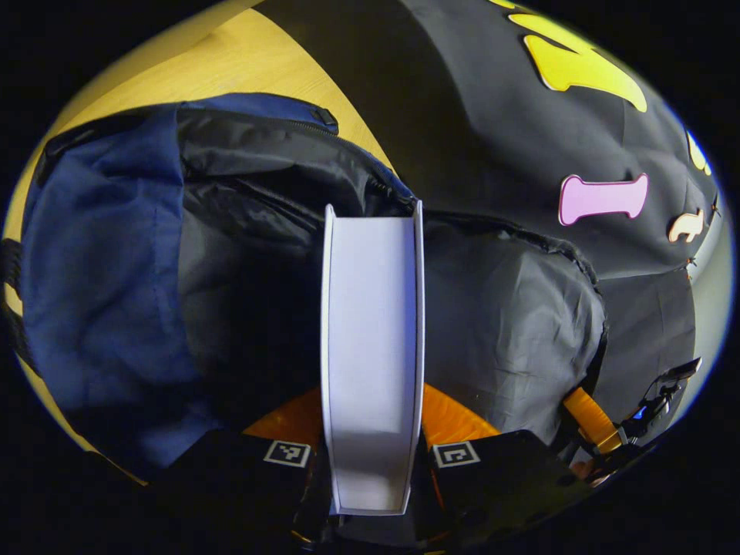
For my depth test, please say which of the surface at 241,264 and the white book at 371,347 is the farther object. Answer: the surface at 241,264
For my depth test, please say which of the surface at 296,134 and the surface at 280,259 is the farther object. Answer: the surface at 280,259
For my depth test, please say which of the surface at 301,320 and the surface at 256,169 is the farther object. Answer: the surface at 301,320
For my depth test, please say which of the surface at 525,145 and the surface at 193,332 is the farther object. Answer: the surface at 525,145
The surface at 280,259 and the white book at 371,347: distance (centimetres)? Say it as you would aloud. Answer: nine centimetres
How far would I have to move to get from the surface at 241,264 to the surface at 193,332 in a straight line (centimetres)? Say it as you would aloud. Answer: five centimetres
